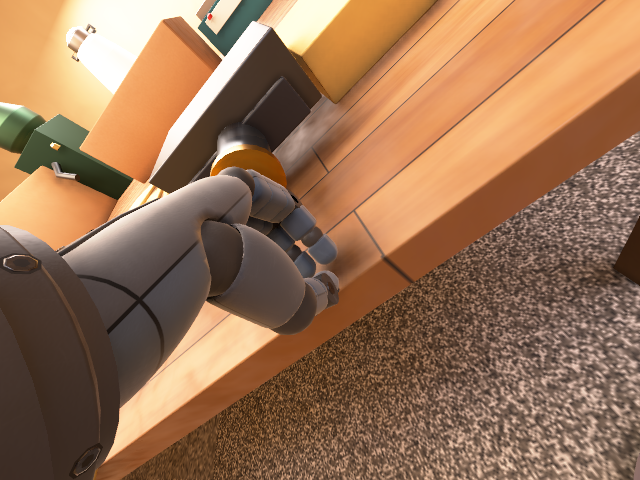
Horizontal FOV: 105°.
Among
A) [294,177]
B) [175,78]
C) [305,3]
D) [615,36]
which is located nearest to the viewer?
[615,36]

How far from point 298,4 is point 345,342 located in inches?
37.98

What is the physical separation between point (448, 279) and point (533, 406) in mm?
365

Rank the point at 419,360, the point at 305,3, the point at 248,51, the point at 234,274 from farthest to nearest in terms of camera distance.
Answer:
the point at 419,360, the point at 305,3, the point at 248,51, the point at 234,274

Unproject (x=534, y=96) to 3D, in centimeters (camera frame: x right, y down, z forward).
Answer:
(11.8, -7.9, 13.4)

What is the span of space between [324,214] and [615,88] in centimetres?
16.7

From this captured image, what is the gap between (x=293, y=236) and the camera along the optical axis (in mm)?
150

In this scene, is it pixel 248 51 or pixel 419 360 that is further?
pixel 419 360

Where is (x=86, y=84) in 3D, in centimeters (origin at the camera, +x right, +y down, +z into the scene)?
(-185.0, -123.2, 193.1)

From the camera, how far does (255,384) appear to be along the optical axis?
22.3cm

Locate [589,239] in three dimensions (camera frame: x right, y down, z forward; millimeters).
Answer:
(716, -1, 648)

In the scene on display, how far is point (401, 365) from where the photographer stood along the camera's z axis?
796mm

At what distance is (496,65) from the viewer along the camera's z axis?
160mm

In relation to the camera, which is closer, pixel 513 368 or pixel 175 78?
pixel 513 368

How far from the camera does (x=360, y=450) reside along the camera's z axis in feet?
2.502

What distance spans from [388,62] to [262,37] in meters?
0.135

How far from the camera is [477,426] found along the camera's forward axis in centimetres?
62.5

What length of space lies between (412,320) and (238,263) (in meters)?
0.879

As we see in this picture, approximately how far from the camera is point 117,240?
52mm

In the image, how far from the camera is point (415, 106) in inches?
7.51

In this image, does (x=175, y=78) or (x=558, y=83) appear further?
(x=175, y=78)

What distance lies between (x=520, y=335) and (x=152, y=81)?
4.472 feet

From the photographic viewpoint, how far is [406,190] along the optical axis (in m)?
0.160
